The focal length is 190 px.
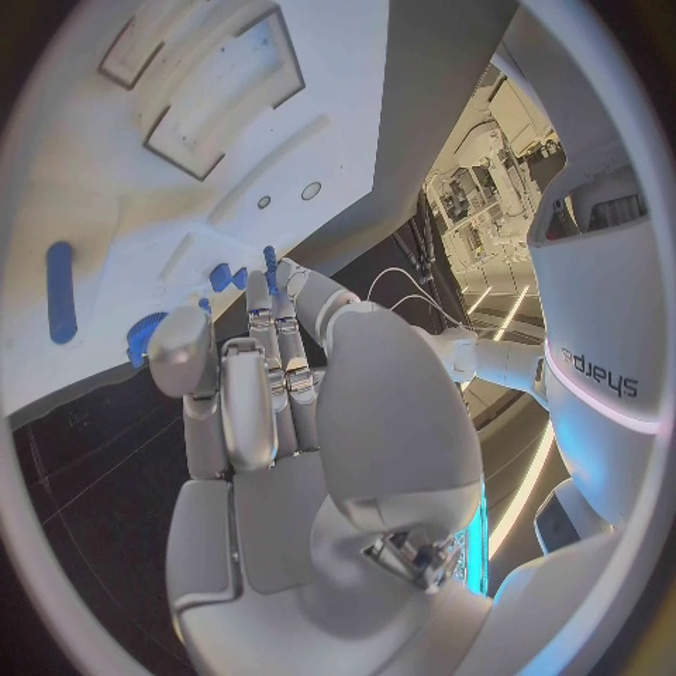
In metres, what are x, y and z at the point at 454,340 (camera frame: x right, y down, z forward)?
(0.314, 0.004, 0.421)

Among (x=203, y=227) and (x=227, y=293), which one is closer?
(x=203, y=227)

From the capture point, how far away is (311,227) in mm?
248

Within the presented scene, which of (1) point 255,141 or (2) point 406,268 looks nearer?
(1) point 255,141

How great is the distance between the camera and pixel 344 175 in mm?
177

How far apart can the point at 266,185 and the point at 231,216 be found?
36 mm

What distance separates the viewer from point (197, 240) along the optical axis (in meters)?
0.128

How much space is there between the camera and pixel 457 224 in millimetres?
2404

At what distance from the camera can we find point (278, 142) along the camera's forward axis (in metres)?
0.097

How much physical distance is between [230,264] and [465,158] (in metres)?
2.643

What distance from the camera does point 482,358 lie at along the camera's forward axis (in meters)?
0.383

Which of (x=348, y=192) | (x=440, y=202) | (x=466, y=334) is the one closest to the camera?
(x=348, y=192)

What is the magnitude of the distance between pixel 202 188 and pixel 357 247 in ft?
1.563

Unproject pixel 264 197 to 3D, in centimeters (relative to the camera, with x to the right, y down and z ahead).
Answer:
(-5.7, -9.5, 13.8)

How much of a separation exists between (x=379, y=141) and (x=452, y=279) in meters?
1.550

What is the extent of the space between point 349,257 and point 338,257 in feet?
0.322

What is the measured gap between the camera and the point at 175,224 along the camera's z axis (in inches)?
3.89

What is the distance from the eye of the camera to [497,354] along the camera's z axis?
0.351 meters

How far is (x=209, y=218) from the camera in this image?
119 mm

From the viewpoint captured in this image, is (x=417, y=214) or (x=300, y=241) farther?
(x=417, y=214)

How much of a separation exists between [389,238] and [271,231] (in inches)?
23.72

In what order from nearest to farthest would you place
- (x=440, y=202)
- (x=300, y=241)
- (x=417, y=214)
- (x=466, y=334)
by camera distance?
(x=300, y=241), (x=466, y=334), (x=417, y=214), (x=440, y=202)

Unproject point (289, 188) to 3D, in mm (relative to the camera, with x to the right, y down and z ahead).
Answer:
(-37, -107, 146)
